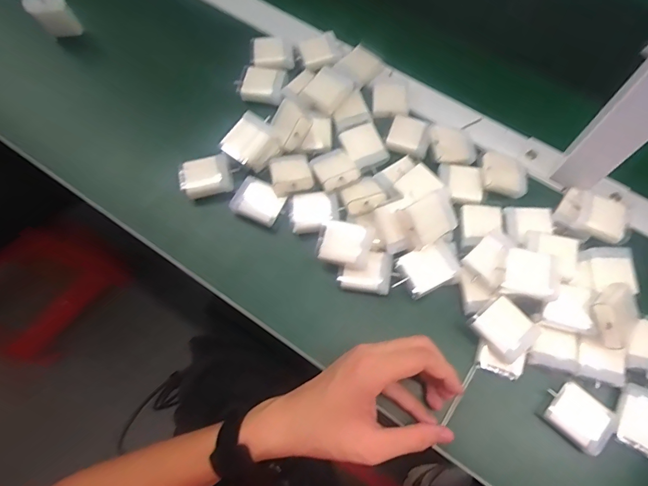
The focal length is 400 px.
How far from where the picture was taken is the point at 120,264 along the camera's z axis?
1.296m

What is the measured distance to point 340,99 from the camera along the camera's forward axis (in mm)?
456

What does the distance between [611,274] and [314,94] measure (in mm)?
364

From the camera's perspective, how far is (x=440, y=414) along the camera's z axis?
35.3 cm

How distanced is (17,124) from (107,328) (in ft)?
1.975

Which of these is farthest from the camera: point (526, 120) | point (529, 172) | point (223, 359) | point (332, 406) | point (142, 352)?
point (142, 352)

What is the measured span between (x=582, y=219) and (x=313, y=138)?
0.286m

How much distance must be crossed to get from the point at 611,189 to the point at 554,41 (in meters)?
0.660

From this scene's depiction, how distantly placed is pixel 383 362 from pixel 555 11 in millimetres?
941

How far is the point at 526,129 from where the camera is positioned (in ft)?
3.301

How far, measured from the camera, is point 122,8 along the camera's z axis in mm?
623

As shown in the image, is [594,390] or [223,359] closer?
[594,390]

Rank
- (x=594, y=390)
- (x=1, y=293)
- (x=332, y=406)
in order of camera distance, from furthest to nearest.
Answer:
1. (x=1, y=293)
2. (x=594, y=390)
3. (x=332, y=406)

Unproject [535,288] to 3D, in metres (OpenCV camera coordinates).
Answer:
(0.186, 0.040, 0.331)

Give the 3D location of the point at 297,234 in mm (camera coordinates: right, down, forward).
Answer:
(-26, -9, 423)

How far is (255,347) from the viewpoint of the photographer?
1.850 ft

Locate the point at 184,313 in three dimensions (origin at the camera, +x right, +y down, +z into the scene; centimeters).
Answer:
(-44.1, 22.5, 132.6)

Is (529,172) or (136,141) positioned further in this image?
(136,141)

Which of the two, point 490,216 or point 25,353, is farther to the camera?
point 25,353

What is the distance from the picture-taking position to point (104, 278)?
1.313 metres

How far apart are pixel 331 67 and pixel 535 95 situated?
0.741 metres

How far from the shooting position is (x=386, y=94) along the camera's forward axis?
1.519 ft

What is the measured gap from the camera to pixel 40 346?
117.9cm
